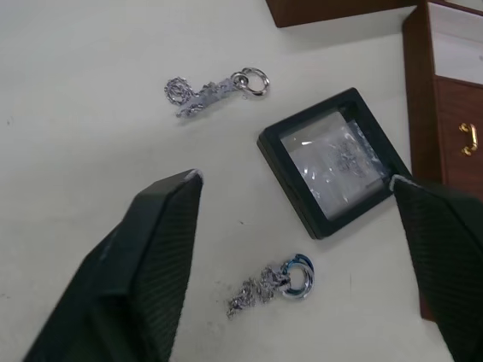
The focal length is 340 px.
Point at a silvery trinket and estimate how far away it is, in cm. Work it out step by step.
Pixel: (179, 92)
Opposite edges: (169, 99), (269, 85)
Size in pixels = √((269 - 169)² + (99 - 85)²) = 101 px
Physical size ≈ 6.1 cm
Depth = focal length · physical size / size in pixels = 340 · 6.1 / 101 = 20.5 cm
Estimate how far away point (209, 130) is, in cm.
19.4
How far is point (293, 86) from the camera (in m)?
0.216
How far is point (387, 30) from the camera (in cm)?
25.0
